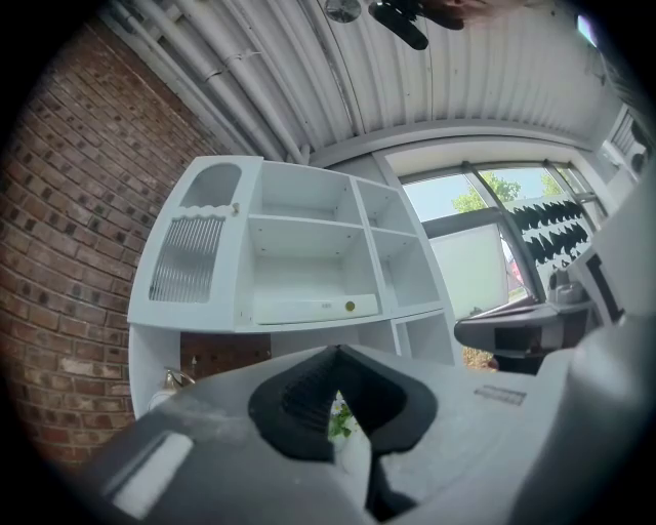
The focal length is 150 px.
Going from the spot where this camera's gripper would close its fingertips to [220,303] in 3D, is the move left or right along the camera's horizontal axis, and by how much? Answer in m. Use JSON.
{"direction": "left", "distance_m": 0.244}

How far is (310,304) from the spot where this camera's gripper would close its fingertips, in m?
0.260

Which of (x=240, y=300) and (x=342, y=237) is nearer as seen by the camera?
(x=240, y=300)

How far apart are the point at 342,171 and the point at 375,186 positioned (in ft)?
2.504

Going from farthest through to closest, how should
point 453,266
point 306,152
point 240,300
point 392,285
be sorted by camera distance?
point 306,152 → point 453,266 → point 392,285 → point 240,300

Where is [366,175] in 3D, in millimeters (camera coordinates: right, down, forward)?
(293, -742, 1179)

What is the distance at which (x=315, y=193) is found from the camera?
713mm

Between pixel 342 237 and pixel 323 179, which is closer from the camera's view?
pixel 342 237

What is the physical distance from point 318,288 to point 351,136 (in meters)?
1.532

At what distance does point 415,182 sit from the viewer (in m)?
1.353

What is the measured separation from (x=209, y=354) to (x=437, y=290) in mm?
1002

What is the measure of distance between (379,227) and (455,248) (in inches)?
29.38

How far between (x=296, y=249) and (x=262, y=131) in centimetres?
97.1

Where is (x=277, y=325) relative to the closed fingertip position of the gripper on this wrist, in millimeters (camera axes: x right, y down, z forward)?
(-130, 85, 214)

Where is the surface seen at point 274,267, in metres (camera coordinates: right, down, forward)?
(-0.235, 0.012, 0.613)

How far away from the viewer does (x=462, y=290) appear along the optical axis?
3.136ft

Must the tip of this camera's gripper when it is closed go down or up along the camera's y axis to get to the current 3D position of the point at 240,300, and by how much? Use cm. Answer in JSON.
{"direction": "down", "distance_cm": 3.7}

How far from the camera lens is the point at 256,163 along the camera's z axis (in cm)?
49.6

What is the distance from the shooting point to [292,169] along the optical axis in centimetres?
58.5

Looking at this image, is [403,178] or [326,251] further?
[403,178]

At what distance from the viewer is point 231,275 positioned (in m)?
0.316

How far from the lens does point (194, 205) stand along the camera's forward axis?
353 millimetres

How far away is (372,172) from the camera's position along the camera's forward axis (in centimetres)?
116.7

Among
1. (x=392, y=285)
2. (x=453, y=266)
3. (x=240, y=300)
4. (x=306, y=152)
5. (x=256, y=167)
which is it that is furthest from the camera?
(x=306, y=152)

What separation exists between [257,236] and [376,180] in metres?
1.049

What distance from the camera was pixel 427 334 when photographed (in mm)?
549

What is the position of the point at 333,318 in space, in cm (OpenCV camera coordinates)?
(0.5, 13.3, 36.5)
